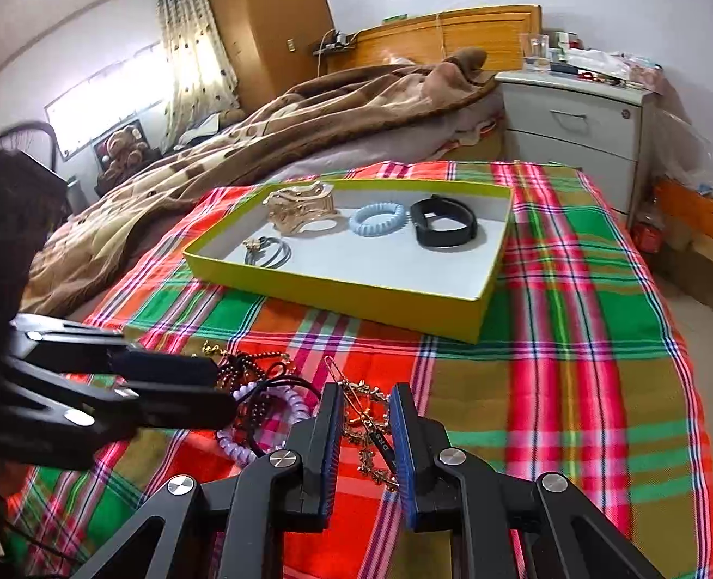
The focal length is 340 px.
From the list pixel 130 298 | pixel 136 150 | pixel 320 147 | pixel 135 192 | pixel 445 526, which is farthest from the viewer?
pixel 136 150

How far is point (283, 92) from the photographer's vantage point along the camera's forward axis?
181.7 centimetres

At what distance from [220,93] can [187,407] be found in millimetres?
2827

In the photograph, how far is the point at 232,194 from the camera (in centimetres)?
49.2

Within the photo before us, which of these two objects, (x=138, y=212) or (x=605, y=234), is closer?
(x=605, y=234)

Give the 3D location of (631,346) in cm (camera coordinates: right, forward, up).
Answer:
(16.3, 14.8, -3.1)

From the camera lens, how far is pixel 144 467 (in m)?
0.16

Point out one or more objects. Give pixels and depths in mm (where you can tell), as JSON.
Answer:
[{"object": "brown blanket", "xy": [257, 129], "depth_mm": 1104}, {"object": "yellow-rimmed tray", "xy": [344, 298], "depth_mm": 212}, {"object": "plaid cloth", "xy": [556, 407], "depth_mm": 139}, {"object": "lilac coil tie", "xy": [262, 424]}]

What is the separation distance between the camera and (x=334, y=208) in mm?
363

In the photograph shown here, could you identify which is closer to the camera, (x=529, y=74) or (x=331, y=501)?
(x=331, y=501)

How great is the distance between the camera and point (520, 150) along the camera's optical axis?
80.0cm

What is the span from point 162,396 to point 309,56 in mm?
2285

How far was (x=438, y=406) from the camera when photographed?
0.526 feet

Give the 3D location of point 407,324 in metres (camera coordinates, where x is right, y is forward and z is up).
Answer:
(0.030, 0.199, -0.021)

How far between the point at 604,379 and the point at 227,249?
353 mm

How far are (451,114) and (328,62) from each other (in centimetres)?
159.0

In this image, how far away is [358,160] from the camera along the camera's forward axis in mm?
668

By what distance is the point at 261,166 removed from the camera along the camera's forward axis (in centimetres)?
64.2
